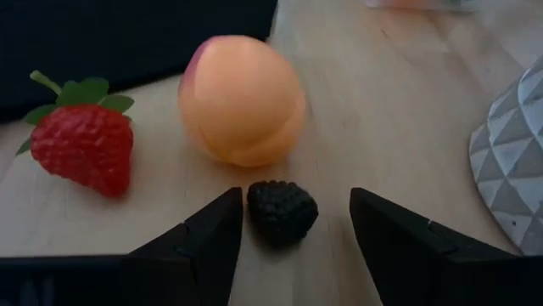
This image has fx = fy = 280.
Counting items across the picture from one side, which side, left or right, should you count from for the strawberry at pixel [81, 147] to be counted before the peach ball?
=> left
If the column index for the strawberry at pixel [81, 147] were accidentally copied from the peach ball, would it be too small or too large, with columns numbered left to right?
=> too large
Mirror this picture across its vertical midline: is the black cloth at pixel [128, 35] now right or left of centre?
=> right
